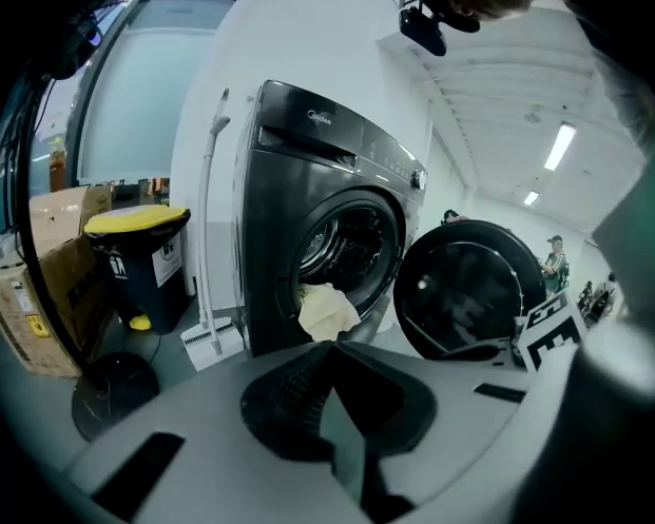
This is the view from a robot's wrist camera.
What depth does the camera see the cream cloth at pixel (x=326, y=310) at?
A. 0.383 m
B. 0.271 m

A. 0.383 m

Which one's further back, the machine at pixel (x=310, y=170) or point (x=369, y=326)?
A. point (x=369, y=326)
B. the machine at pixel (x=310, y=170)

A. point (x=369, y=326)

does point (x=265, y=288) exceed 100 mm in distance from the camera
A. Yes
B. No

A. Yes

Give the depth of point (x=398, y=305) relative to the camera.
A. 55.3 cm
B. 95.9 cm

A. 55.3 cm

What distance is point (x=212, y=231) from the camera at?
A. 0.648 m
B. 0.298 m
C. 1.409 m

A. 0.648 m

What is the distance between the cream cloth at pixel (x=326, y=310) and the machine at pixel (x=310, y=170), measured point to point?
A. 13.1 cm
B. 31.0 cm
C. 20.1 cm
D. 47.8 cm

B. 31.0 cm

